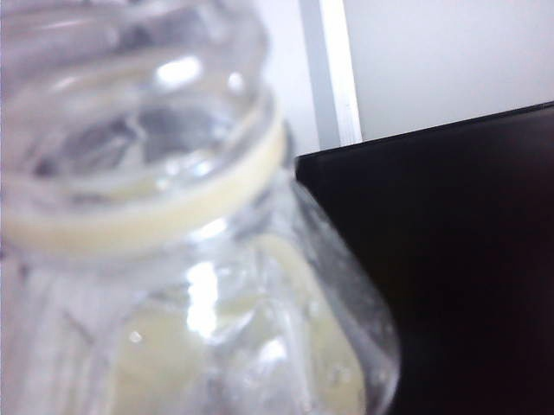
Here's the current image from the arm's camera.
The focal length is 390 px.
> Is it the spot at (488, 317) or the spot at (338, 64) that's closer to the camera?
spot at (488, 317)
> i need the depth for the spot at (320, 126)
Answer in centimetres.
33.2
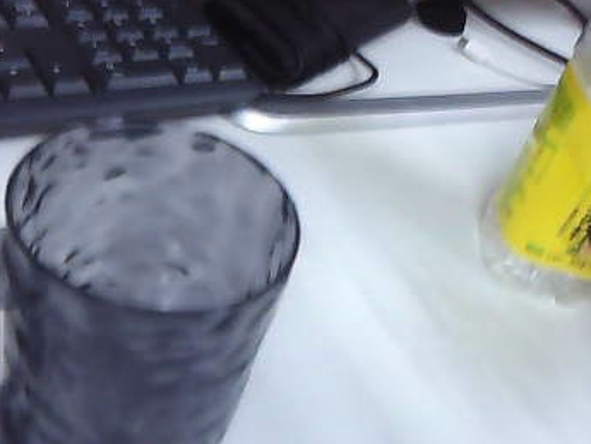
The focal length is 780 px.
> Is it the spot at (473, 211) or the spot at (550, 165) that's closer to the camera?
spot at (550, 165)
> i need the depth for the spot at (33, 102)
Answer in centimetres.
34.7
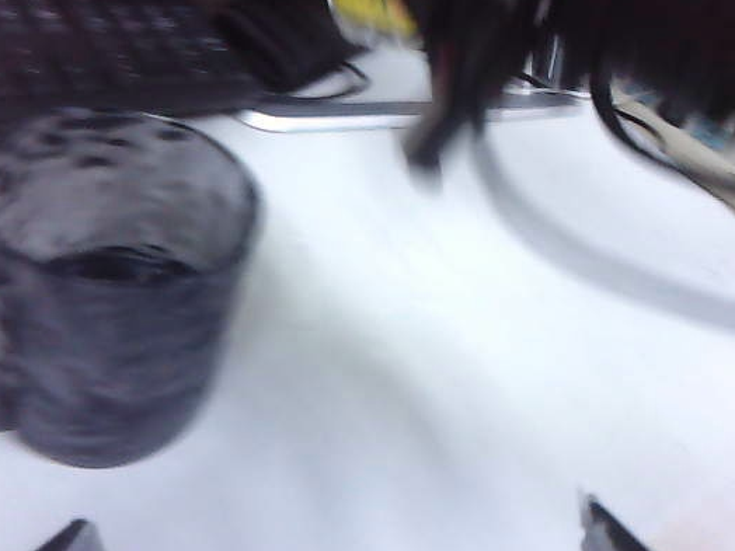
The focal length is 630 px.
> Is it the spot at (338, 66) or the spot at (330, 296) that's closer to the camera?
spot at (330, 296)
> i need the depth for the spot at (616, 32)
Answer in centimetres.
16.8
